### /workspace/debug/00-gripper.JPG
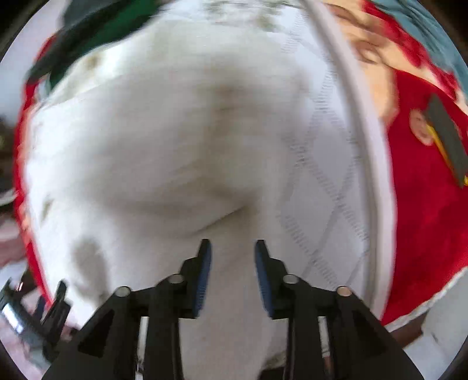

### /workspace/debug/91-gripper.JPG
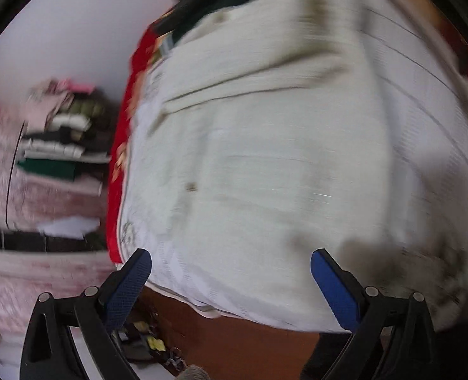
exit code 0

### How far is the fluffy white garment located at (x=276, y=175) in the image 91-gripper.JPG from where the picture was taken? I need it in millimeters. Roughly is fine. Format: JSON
{"result_mm": 209}

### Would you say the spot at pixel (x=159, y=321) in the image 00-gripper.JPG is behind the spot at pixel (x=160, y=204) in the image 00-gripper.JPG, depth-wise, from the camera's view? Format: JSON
{"result": false}

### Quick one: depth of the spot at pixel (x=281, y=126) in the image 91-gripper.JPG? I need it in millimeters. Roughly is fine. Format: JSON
{"result_mm": 205}

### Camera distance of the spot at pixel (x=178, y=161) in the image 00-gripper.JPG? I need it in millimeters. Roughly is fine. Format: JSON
{"result_mm": 114}

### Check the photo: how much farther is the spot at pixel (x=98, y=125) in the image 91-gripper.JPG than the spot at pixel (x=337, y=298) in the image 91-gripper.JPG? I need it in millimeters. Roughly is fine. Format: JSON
{"result_mm": 1304}

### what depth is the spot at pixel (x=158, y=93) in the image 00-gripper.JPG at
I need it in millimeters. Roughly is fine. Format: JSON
{"result_mm": 107}

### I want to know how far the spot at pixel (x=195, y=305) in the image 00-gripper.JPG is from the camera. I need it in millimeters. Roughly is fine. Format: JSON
{"result_mm": 66}

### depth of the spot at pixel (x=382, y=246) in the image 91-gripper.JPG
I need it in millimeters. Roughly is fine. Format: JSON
{"result_mm": 123}

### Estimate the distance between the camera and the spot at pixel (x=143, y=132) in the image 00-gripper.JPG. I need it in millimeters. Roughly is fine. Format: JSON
{"result_mm": 111}

